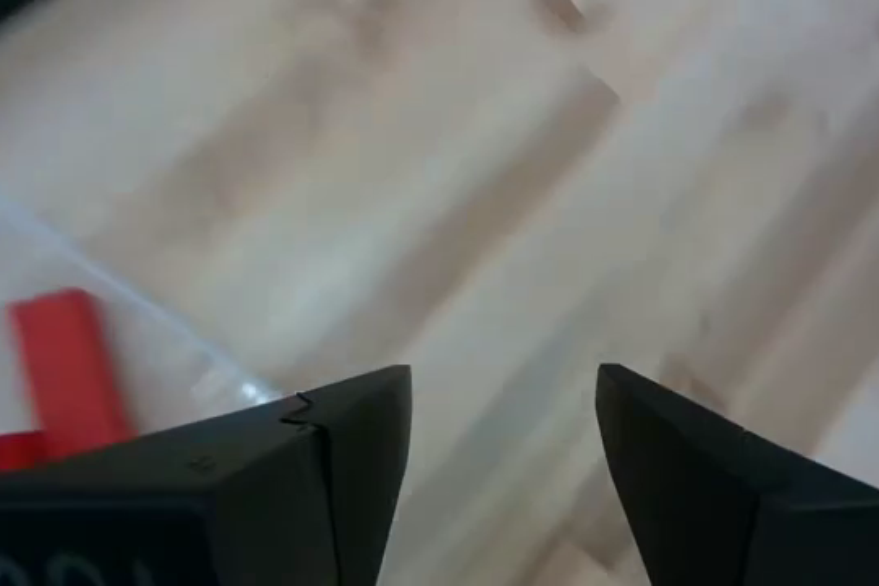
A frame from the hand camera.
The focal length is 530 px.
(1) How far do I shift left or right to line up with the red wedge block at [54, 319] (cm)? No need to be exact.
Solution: For the red wedge block at [54, 319]: 16 centimetres left.
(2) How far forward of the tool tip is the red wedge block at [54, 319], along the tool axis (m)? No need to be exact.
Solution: Something like 0.08 metres.
